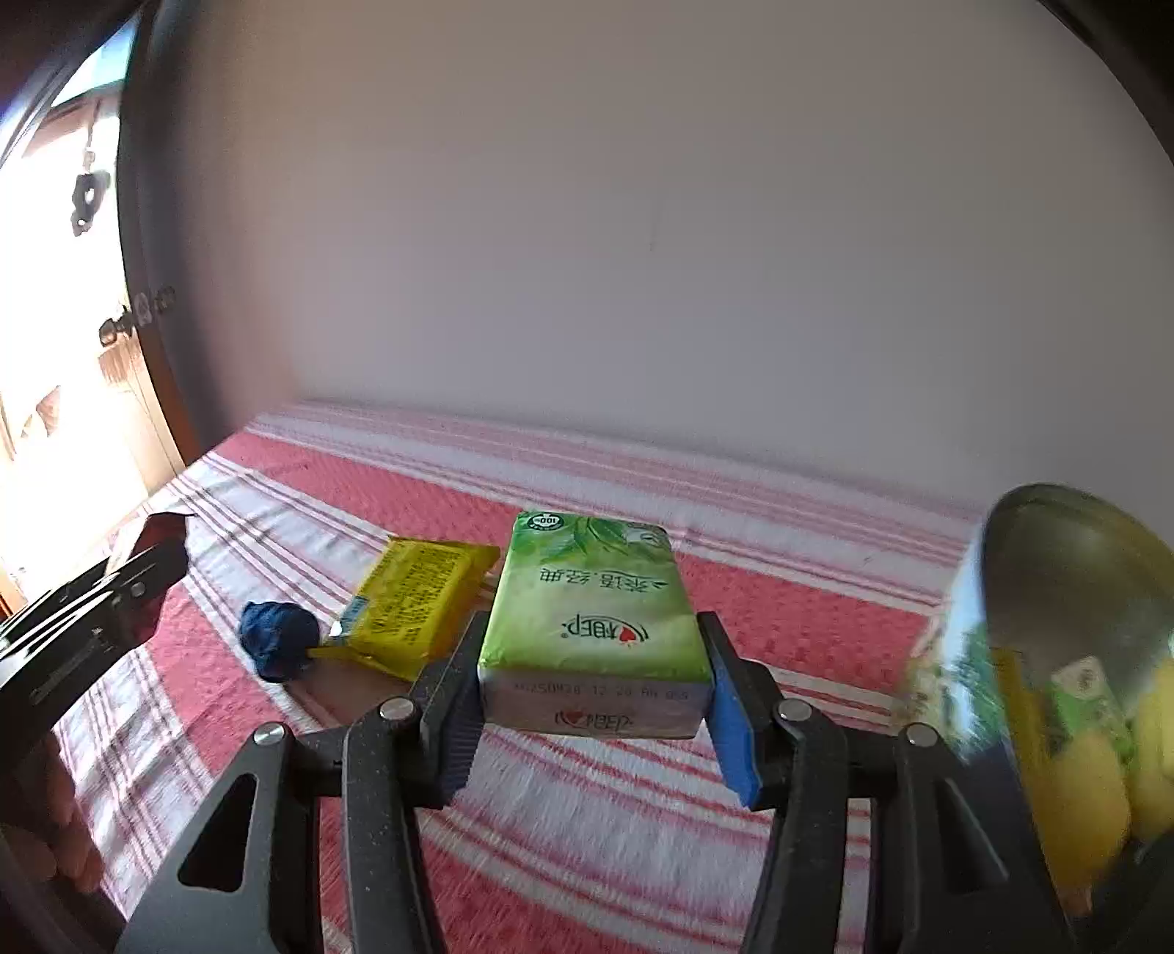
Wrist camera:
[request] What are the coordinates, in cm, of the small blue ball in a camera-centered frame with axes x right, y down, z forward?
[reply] (-13.1, 5.6, 15.5)
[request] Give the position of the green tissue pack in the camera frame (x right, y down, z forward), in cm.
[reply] (0.2, 2.6, 10.3)
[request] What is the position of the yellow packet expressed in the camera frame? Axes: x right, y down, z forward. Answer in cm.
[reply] (-7.0, 4.1, 18.0)
